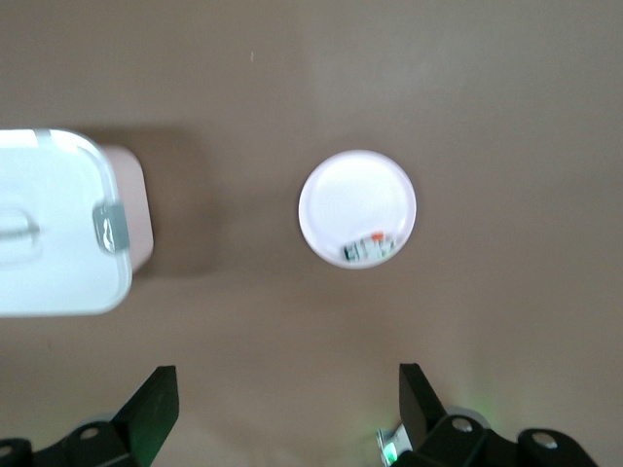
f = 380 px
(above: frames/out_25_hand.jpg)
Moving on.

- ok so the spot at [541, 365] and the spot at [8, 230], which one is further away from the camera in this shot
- The spot at [541, 365]
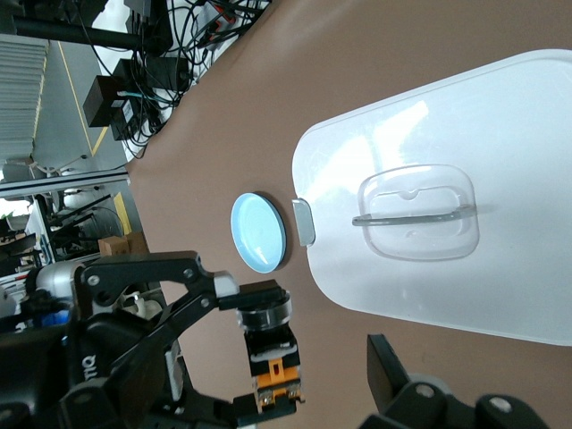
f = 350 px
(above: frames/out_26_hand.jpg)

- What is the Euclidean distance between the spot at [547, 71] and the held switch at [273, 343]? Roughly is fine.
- Roughly 11 inches
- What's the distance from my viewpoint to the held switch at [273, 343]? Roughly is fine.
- Roughly 7 inches
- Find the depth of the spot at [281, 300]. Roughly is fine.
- Roughly 8 inches
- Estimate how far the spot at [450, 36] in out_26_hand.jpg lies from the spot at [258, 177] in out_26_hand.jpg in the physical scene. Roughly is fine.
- Roughly 17 inches
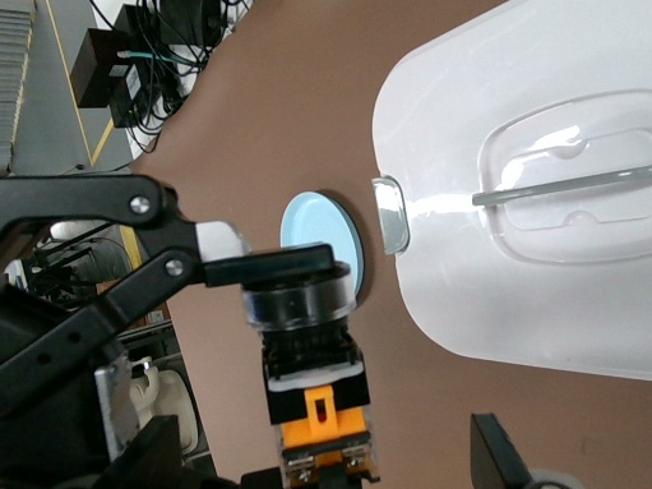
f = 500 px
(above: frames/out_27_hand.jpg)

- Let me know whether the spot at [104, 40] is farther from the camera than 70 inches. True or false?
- False
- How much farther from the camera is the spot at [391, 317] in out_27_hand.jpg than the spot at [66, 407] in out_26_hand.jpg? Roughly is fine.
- 22 inches
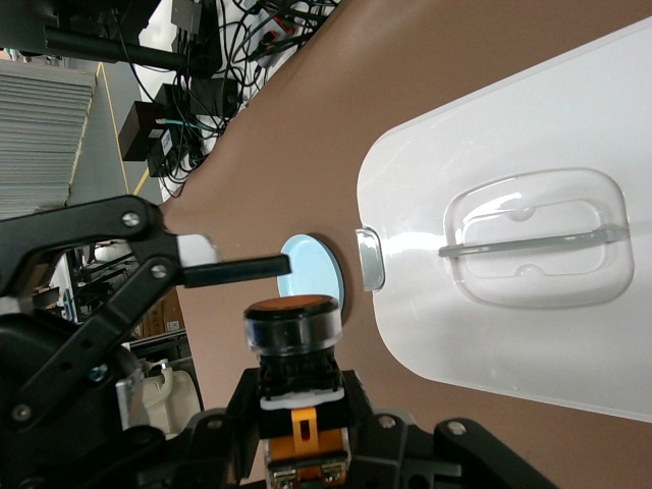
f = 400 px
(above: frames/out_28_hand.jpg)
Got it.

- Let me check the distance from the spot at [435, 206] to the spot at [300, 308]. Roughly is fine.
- Roughly 9 inches
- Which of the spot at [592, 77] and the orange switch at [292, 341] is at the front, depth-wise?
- The orange switch at [292, 341]
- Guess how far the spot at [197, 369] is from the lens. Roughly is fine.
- Roughly 50 inches
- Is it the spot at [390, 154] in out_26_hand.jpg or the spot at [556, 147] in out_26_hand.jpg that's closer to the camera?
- The spot at [556, 147] in out_26_hand.jpg
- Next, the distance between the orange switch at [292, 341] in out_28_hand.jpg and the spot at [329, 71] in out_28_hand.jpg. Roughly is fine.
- Roughly 23 inches
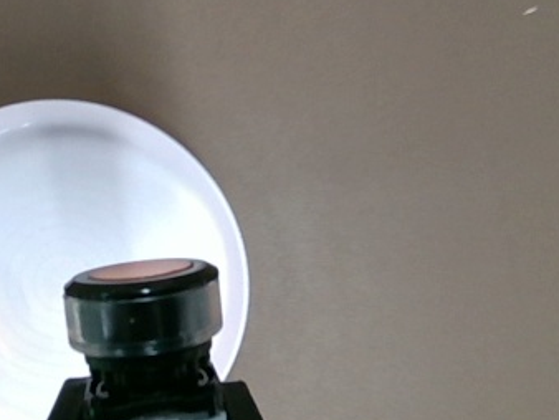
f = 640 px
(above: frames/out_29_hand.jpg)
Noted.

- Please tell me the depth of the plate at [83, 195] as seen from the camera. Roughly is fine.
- Roughly 12 inches
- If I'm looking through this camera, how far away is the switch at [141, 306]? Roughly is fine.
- Roughly 5 inches
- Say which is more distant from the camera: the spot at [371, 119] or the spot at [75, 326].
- The spot at [371, 119]
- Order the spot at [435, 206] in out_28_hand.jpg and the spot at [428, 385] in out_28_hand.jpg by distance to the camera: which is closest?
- The spot at [435, 206] in out_28_hand.jpg
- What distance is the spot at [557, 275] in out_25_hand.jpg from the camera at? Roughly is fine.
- Roughly 24 inches
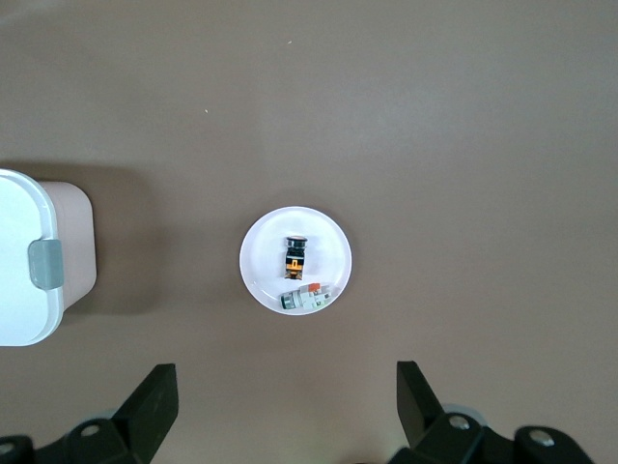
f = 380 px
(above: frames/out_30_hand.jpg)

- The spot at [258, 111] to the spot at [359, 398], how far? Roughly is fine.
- Roughly 21 inches
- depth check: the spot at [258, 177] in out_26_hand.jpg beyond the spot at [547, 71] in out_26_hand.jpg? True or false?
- True
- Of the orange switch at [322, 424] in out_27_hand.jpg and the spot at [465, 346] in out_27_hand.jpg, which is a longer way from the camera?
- The spot at [465, 346] in out_27_hand.jpg
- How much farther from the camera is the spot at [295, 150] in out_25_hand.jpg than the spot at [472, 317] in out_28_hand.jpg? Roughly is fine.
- 10 inches
